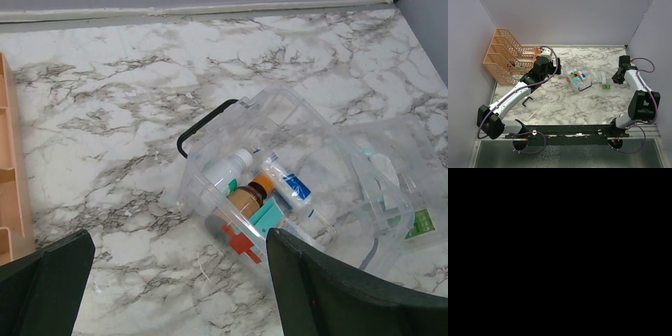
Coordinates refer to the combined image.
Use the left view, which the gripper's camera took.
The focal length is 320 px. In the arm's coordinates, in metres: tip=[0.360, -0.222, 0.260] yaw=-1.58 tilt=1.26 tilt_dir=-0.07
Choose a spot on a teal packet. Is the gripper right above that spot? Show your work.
Teal packet: pixel (265, 217)
Spot straight below the gripper: (148, 287)
Offset right in the picture ≈ 0.135 m
Offset up in the picture ≈ 0.080 m
Picture right, in the arm's axes = (cos(yaw), sin(yaw)) = (cos(-1.58), sin(-1.58)) = (-0.009, -1.000)
Picture up, in the arm's axes = (-sin(yaw), cos(yaw)) = (1.000, -0.009)
Move = offset right · picture right + offset up · picture up = 0.135 · (-0.009, -1.000) + 0.080 · (1.000, -0.009) = (0.079, -0.136) m
Goal = tip + move = (0.360, -0.222) + (0.079, -0.136) = (0.439, -0.358) m
Length of the move = √(0.079² + (-0.136)²) = 0.157 m
Lined up (within 0.02 m)? 0.157 ≥ 0.02, so no
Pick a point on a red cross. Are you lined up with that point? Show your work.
Red cross: pixel (240, 241)
Spot straight below the gripper: (148, 287)
Offset right in the picture ≈ 0.092 m
Offset up in the picture ≈ 0.043 m
Picture right, in the arm's axes = (cos(yaw), sin(yaw)) = (cos(-1.58), sin(-1.58)) = (-0.009, -1.000)
Picture up, in the arm's axes = (-sin(yaw), cos(yaw)) = (1.000, -0.009)
Move = offset right · picture right + offset up · picture up = 0.092 · (-0.009, -1.000) + 0.043 · (1.000, -0.009) = (0.042, -0.092) m
Goal = tip + move = (0.360, -0.222) + (0.042, -0.092) = (0.402, -0.314) m
Length of the move = √(0.042² + (-0.092)²) = 0.101 m
Lined up (within 0.02 m)? 0.101 ≥ 0.02, so no
